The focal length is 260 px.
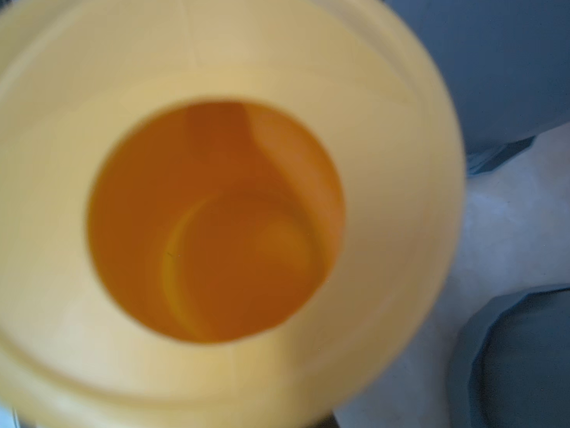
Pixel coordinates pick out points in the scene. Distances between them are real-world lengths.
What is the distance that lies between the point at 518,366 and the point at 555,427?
0.026m

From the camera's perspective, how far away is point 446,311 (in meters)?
0.170

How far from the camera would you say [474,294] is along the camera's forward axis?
174 millimetres

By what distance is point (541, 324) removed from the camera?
0.448 feet

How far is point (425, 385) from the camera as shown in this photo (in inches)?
6.33

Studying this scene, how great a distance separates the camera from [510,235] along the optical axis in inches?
7.14

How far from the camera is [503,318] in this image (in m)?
0.158

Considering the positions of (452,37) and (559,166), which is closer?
(452,37)

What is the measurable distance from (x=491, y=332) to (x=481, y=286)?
0.028m

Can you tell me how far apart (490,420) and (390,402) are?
0.160 ft

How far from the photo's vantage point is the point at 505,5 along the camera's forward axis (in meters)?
0.083

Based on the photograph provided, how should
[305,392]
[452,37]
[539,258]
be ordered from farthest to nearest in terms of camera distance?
1. [539,258]
2. [452,37]
3. [305,392]

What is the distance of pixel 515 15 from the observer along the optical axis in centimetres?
8.3

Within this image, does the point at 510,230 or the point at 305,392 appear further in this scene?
the point at 510,230

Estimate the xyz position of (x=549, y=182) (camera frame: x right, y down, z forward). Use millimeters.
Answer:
(183, -20, 189)

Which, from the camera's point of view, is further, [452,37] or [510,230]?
[510,230]

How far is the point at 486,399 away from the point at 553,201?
134mm

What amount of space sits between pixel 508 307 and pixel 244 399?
186 mm

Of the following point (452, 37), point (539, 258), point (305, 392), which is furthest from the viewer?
point (539, 258)

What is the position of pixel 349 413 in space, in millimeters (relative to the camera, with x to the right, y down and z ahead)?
(39, 113, 155)

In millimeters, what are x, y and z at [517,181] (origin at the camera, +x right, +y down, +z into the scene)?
(160, -21, 187)

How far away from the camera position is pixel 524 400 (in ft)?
0.398

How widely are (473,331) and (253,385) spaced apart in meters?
0.174
